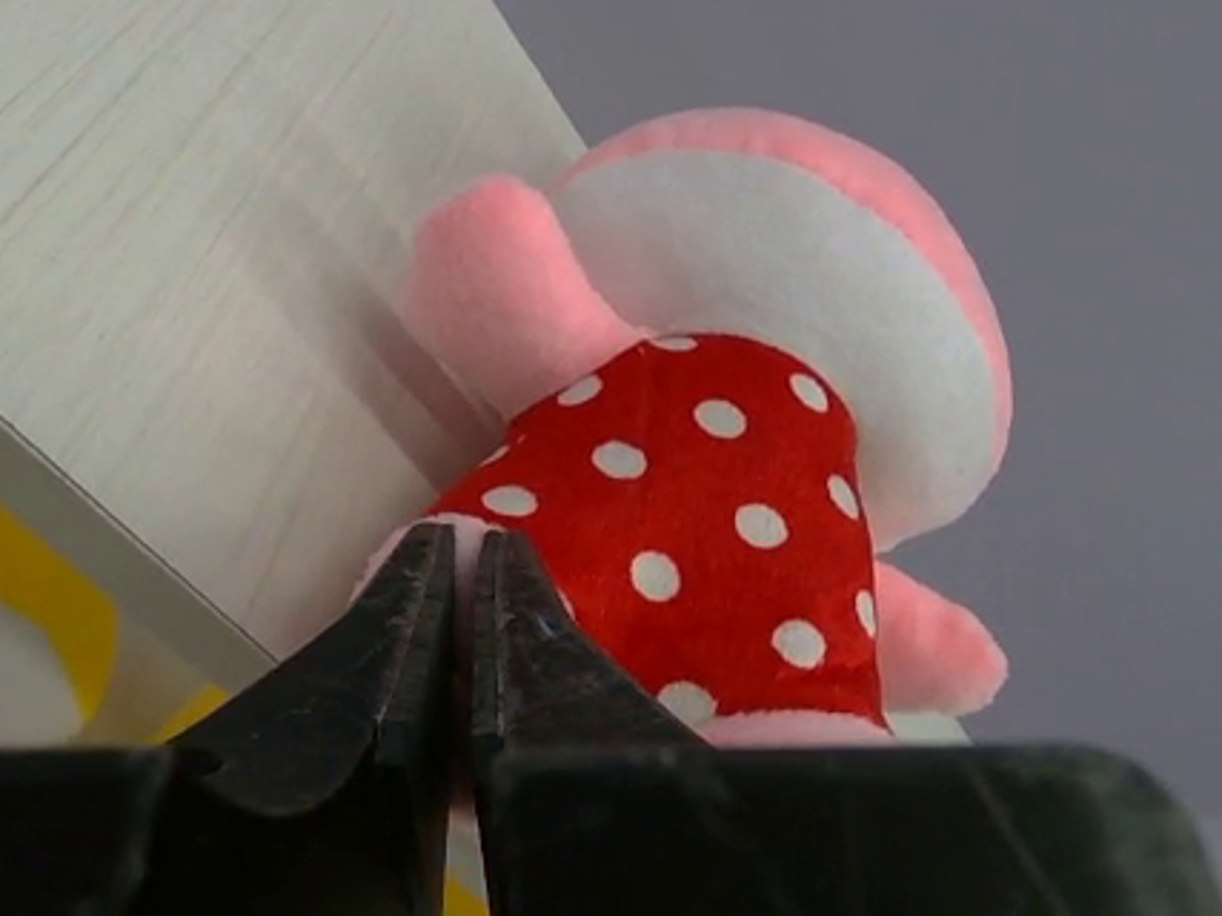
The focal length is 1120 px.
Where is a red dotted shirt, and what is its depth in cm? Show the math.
Pixel: (682, 488)
Opposite edges: (561, 392), (873, 647)
Span in the image = √((873 − 561)² + (647 − 392)²) = 403 px
Physical span ≈ 6.3 cm
Distance from the camera = focal length × physical span ÷ span in the image = 1120 × 6.3 ÷ 403 = 17.5 cm
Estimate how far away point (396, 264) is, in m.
0.222
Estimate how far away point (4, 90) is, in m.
0.155
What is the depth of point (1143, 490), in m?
0.636
